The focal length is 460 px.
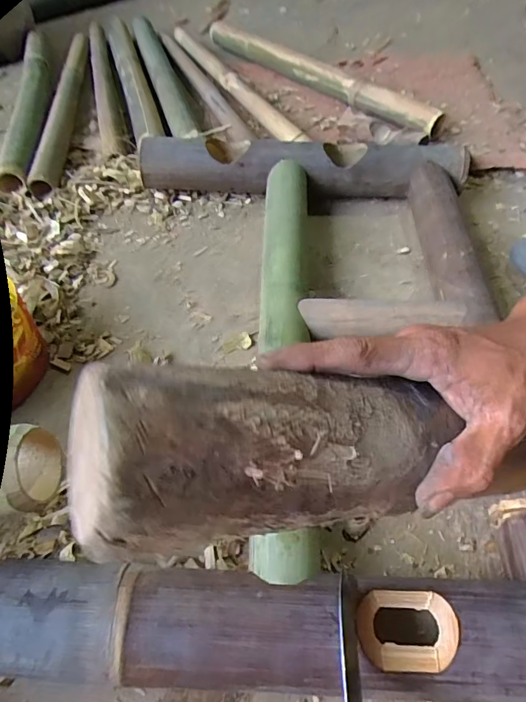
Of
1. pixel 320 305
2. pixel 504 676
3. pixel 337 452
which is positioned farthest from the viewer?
pixel 320 305

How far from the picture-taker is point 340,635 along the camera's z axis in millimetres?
323

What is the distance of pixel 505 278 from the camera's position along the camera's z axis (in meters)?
0.628

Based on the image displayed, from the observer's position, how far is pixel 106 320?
59.7 centimetres

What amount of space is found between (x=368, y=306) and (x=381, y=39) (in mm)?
883

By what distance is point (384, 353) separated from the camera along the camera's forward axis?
0.212 meters

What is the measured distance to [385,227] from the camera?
2.264ft

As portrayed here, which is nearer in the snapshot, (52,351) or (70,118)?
(52,351)

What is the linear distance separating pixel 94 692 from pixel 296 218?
0.550 meters

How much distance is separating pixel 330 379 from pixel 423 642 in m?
0.241

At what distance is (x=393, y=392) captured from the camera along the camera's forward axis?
218mm

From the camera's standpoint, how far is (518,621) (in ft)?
1.063

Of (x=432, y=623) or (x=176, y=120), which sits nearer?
(x=432, y=623)

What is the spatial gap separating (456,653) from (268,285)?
379 mm

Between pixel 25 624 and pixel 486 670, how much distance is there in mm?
323

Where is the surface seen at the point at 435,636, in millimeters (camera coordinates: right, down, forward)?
(122, 202, 327)

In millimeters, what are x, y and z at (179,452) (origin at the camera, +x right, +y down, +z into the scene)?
(-29, 35, 159)

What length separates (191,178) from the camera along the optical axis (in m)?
0.714

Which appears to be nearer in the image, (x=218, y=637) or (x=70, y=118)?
(x=218, y=637)

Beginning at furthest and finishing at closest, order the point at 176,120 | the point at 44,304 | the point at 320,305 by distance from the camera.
the point at 176,120
the point at 44,304
the point at 320,305

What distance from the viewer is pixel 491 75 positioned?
100.4 cm

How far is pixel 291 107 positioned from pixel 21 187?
0.533 m

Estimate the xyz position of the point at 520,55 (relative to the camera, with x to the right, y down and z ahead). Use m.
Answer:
(0.573, -0.658, 1.025)
